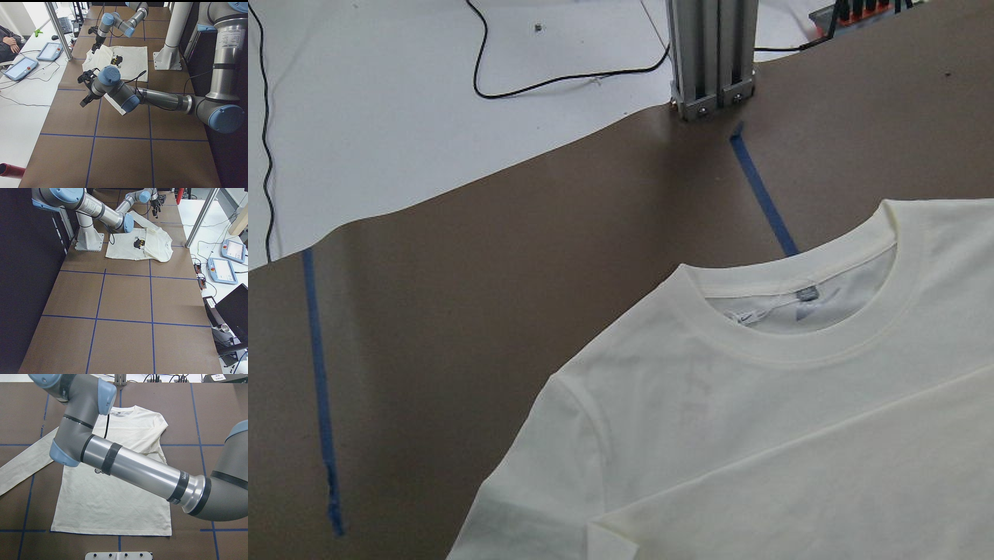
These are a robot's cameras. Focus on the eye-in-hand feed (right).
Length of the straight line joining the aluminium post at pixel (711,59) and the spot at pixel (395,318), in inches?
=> 13.2 inches
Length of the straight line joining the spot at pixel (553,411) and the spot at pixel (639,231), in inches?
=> 6.3 inches
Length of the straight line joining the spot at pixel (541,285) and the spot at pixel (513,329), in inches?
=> 1.7 inches
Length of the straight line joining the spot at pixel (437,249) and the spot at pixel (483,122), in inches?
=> 9.4 inches
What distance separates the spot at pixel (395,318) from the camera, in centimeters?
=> 45.9 centimeters
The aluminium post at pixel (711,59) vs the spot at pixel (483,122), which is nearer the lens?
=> the aluminium post at pixel (711,59)
